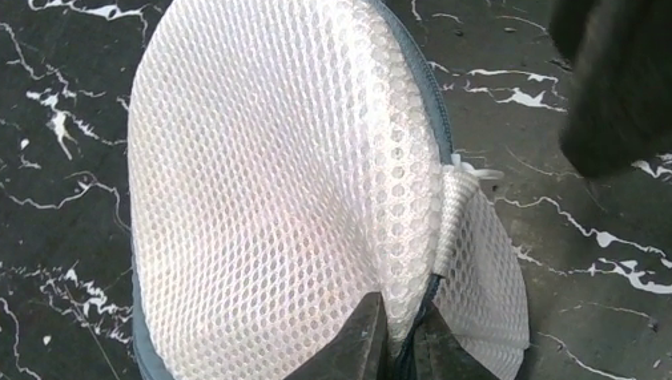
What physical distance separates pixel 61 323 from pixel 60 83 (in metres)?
0.152

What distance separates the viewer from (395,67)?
0.130 metres

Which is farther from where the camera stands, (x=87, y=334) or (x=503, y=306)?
(x=87, y=334)

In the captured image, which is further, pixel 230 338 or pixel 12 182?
pixel 12 182

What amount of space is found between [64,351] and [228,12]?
0.753 ft

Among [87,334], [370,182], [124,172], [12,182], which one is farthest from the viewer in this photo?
[12,182]

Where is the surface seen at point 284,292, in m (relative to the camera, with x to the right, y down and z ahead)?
(-0.015, 0.030, 0.169)

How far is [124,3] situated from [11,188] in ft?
0.436

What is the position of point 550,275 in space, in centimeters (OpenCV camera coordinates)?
(9.6, 3.8, 24.6)

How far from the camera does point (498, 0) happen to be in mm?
300

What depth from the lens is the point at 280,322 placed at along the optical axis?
0.556ft

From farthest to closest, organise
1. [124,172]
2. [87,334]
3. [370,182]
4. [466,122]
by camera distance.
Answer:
[124,172]
[87,334]
[466,122]
[370,182]

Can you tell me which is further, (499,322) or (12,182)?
(12,182)

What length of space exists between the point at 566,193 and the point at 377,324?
17.2cm

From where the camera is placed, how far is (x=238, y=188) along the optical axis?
0.605 feet

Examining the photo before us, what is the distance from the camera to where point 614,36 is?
8.3 cm

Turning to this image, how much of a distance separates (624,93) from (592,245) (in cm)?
17.5

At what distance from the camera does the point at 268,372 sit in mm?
174

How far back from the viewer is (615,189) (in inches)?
9.77

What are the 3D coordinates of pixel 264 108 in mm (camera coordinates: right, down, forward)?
(-19, -23, 169)

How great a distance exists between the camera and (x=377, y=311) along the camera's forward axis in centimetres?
12.4

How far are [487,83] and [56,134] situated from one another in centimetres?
25.8

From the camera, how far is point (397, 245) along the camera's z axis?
0.122m
